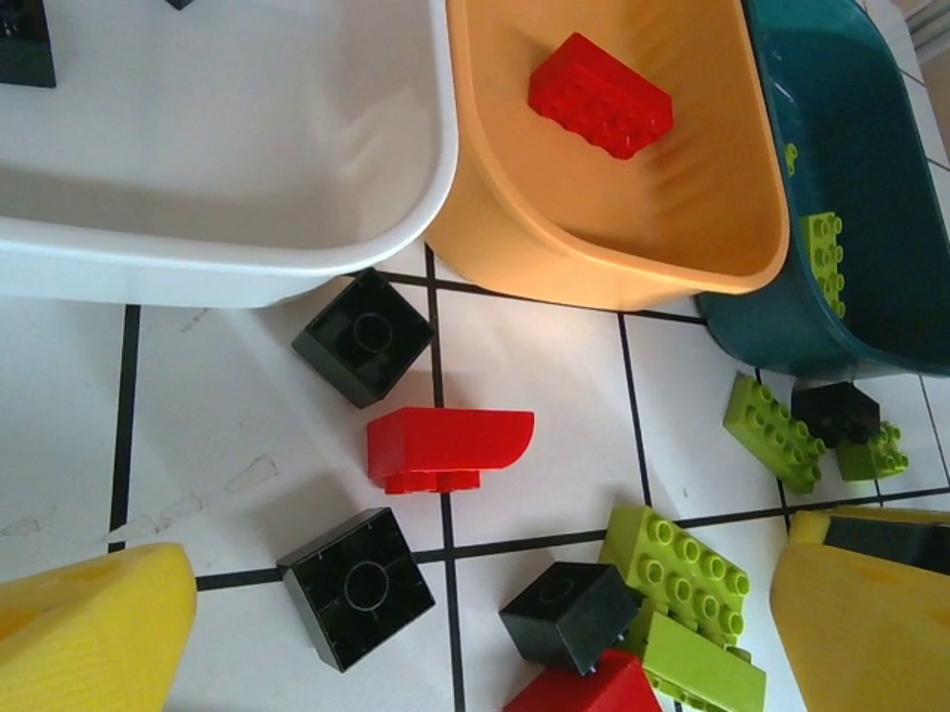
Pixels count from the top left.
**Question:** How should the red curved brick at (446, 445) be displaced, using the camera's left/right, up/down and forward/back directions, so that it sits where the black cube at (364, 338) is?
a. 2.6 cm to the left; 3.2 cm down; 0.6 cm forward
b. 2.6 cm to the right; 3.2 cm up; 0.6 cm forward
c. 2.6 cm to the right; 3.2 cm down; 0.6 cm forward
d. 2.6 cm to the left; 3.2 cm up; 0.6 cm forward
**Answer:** d. 2.6 cm to the left; 3.2 cm up; 0.6 cm forward

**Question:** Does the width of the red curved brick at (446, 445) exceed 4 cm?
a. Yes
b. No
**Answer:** b. No

